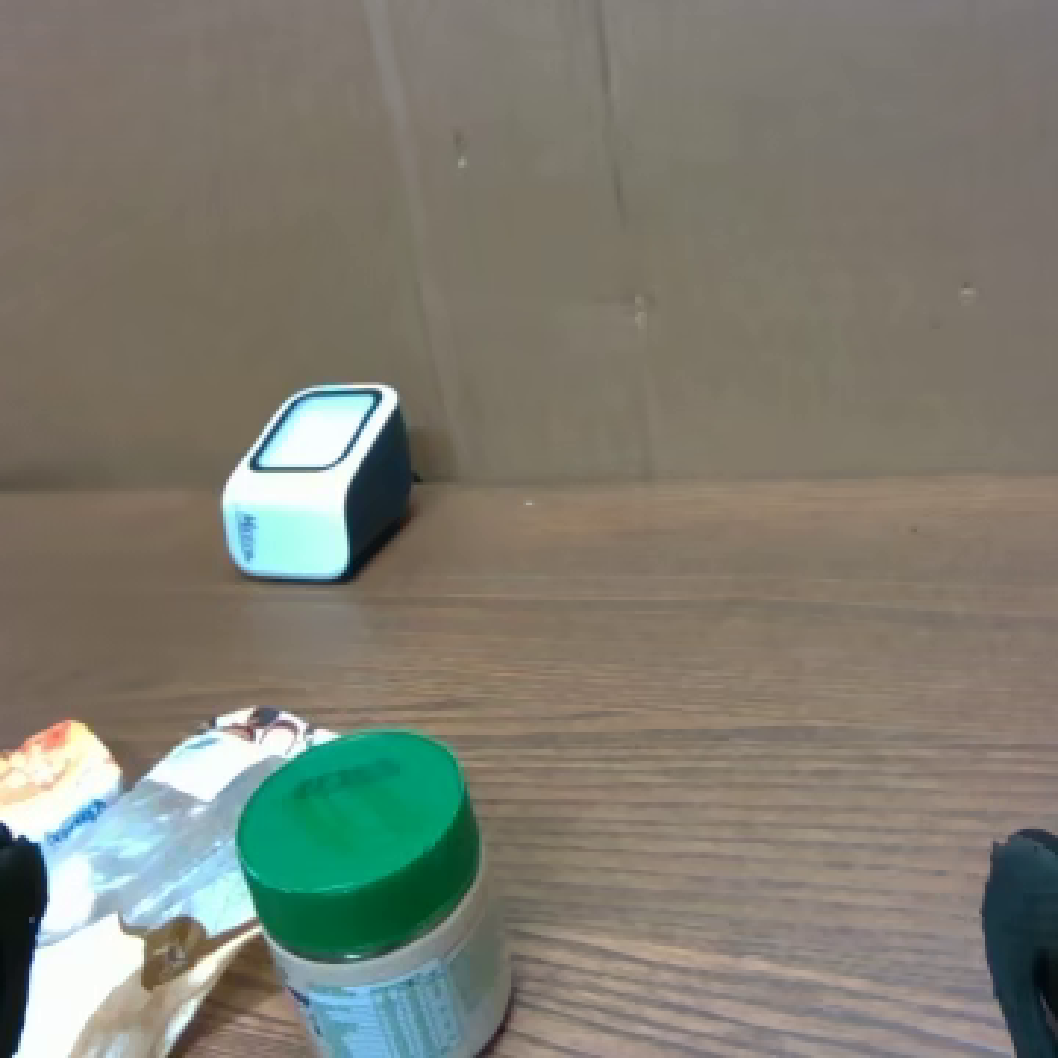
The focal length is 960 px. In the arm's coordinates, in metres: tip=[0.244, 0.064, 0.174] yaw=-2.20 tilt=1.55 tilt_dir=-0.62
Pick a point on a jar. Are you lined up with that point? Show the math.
Jar: pixel (362, 880)
Spot straight below the gripper: below the image
Error right in the image ≈ -0.060 m
Error up in the image ≈ 0.108 m
Image right, in the arm's axes = (cos(yaw), sin(yaw)) = (cos(-2.20), sin(-2.20)) = (-0.589, -0.808)
Image up, in the arm's axes = (-sin(yaw), cos(yaw)) = (0.808, -0.589)
Move = error right × image right + error up × image up = -0.060 × (-0.589, -0.808) + 0.108 × (0.808, -0.589) = (0.123, -0.015) m
Target = tip + move = (0.244, 0.064) + (0.123, -0.015) = (0.367, 0.049) m
Distance to move = √(0.123² + (-0.015)²) = 0.124 m
Lined up (within 0.02 m)? 0.124 ≥ 0.02, so no
